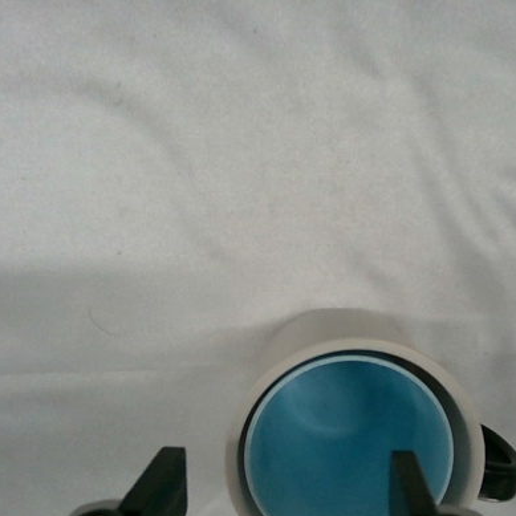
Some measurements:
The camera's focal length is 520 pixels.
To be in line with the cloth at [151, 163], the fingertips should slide 0.072 m left.
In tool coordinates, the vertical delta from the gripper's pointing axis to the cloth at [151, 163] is 0.117 m up.
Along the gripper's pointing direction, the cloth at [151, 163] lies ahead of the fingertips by 0.096 m.
